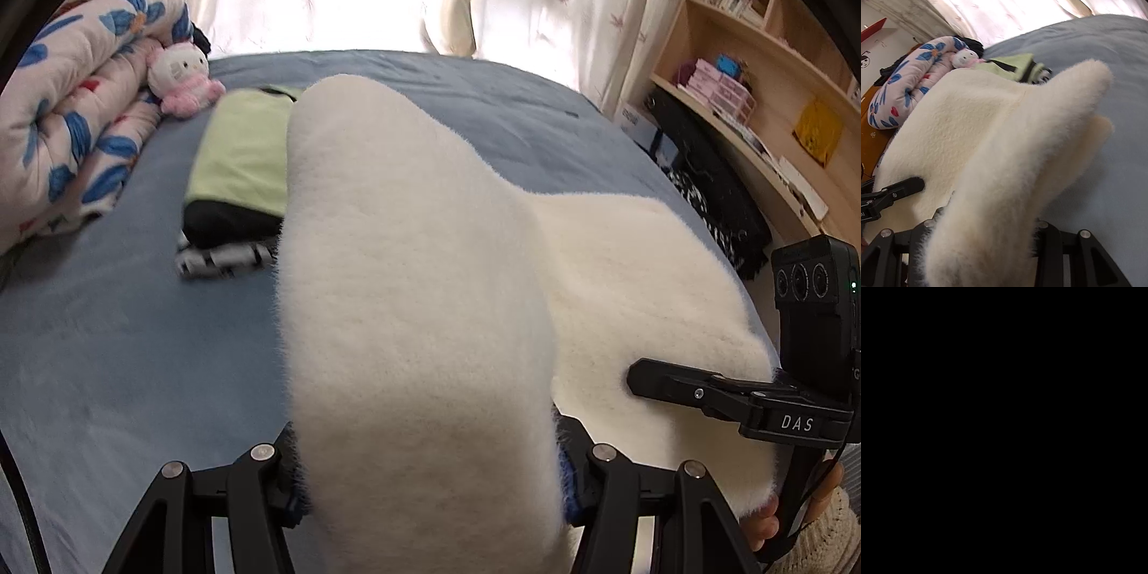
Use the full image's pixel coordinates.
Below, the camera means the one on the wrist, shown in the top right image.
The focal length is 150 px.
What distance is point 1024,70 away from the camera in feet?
1.403

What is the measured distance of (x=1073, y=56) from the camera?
0.442 meters

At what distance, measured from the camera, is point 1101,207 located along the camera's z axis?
0.175 m

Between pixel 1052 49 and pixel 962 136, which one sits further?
pixel 1052 49

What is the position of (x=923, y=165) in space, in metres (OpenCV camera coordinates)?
(-0.083, 0.022, 0.137)

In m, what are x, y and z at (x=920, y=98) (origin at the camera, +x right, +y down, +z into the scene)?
(-0.403, -0.231, 0.629)

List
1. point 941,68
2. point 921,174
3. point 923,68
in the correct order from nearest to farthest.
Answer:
point 921,174 → point 923,68 → point 941,68

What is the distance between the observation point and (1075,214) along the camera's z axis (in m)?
0.192

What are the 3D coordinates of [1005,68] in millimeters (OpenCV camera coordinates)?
(10, -280, 513)

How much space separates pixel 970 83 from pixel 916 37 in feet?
5.626

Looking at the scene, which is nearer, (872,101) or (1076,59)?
(1076,59)

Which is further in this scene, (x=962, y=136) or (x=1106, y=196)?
(x=1106, y=196)

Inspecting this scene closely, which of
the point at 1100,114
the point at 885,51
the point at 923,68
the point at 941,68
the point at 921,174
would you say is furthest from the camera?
the point at 885,51

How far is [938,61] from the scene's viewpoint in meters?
0.751

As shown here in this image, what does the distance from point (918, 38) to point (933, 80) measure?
1.081m

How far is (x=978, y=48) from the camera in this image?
104.7cm

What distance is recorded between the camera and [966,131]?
153 millimetres

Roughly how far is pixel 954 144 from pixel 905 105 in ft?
1.985

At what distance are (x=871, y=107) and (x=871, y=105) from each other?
38 mm

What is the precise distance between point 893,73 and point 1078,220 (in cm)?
95.1

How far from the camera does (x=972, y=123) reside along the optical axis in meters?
0.157

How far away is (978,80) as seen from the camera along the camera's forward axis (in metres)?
0.183

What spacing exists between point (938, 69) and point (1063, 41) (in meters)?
0.677
